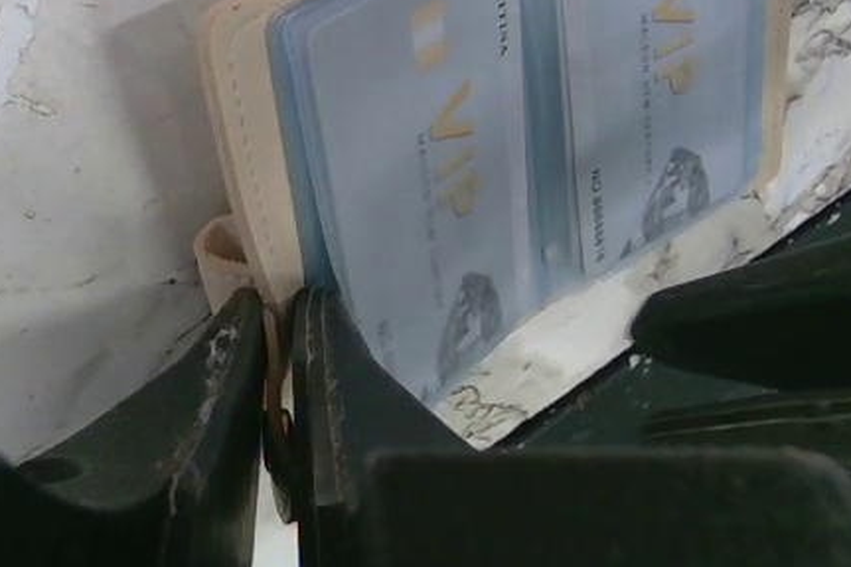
**Looking at this image, would you say the gripper sits to the right of the card holder @ (496, 76)?**
No

**If the robot's other arm moved the silvery grey card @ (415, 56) into line with this gripper, toward which side of the image would it move it?**
Left

**Looking at this image, if the gripper moves 5.3 centimetres forward, will the fingertips travel beyond the silvery grey card?**
Yes

